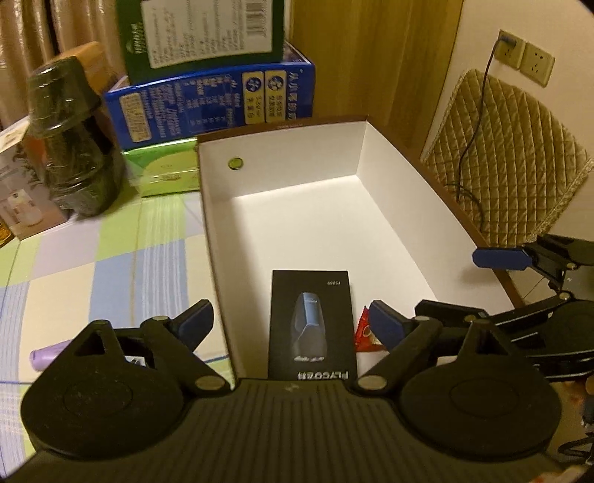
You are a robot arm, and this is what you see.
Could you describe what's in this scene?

A large open box with a white interior sits beside a table covered in a pastel checked cloth, with a black carton and a small red item inside it. Several packages are stacked behind it, including a blue one and a dark green one. Black gripper parts fill the bottom of the view, and another black mechanical device reaches in from the right.

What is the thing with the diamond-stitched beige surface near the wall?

It is a quilted, padded panel or cover, possibly part of a chair.

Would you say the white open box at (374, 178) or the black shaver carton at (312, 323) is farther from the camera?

the white open box

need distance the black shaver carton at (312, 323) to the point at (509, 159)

roughly 0.621 meters

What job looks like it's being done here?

It looks like items are being put into or taken out of the open box with handheld grippers.

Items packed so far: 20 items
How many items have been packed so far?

20 items

